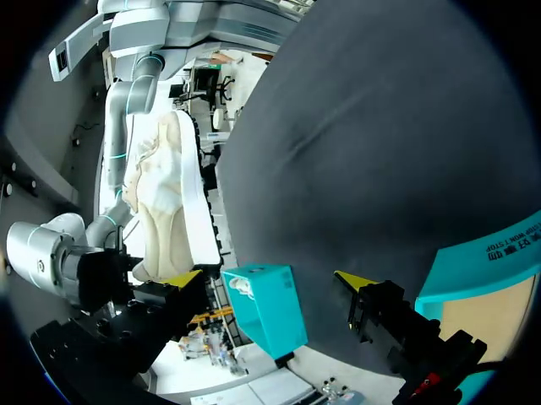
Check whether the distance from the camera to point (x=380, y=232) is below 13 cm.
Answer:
No
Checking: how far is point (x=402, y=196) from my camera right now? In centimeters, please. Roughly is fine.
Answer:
23
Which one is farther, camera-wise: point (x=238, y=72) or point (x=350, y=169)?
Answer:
point (x=238, y=72)
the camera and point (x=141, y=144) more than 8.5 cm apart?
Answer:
Yes
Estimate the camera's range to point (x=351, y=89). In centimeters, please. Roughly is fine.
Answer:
27
